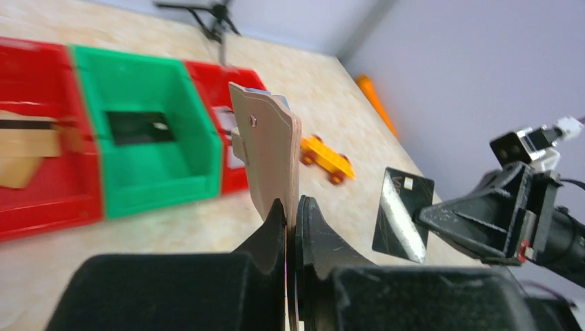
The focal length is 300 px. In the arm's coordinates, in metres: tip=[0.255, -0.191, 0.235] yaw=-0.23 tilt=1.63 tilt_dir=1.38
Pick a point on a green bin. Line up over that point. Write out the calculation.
Green bin: pixel (159, 141)
Spot straight below the gripper: (178, 322)
Offset right in the picture: about -0.083 m
Offset up in the picture: about 0.205 m
Picture right, in the arm's axes = (cos(yaw), sin(yaw)) = (cos(-0.23), sin(-0.23)) = (0.974, -0.228)
Picture up, in the arm's axes = (-sin(yaw), cos(yaw)) = (0.228, 0.974)
Move = offset right * picture right + offset up * picture up = -0.083 * (0.974, -0.228) + 0.205 * (0.228, 0.974) = (-0.034, 0.219) m
New position = tip + move = (0.255, -0.191) + (-0.034, 0.219) = (0.221, 0.028) m
Length of the move = sqrt((-0.034)^2 + 0.219^2) = 0.222 m
Lined up to begin with (within 0.02 m)? 0.222 >= 0.02, so no
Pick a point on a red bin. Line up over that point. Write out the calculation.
Red bin: pixel (57, 203)
Spot straight below the gripper: (178, 322)
Offset right in the picture: about -0.131 m
Offset up in the picture: about 0.059 m
Picture right, in the arm's axes = (cos(yaw), sin(yaw)) = (cos(-0.23), sin(-0.23)) = (0.974, -0.228)
Picture up, in the arm's axes = (-sin(yaw), cos(yaw)) = (0.228, 0.974)
Move = offset right * picture right + offset up * picture up = -0.131 * (0.974, -0.228) + 0.059 * (0.228, 0.974) = (-0.114, 0.087) m
New position = tip + move = (0.255, -0.191) + (-0.114, 0.087) = (0.141, -0.104) m
Length of the move = sqrt((-0.114)^2 + 0.087^2) = 0.143 m
Lined up to begin with (within 0.02 m)? 0.143 >= 0.02, so no
